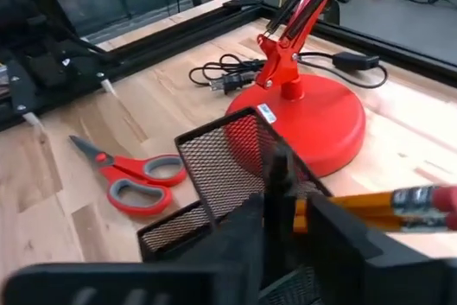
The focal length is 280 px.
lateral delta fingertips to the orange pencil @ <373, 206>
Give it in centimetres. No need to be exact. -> Right 3 centimetres.
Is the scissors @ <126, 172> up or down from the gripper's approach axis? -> Down.
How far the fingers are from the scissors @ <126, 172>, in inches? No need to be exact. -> 9 inches.
